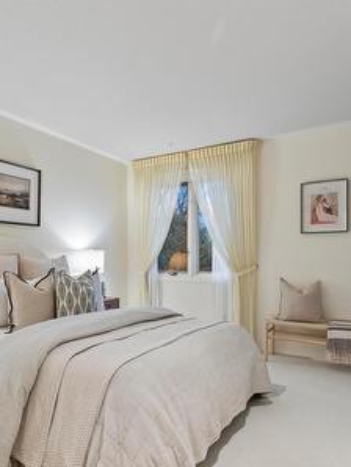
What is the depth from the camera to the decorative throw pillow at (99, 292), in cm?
314.0
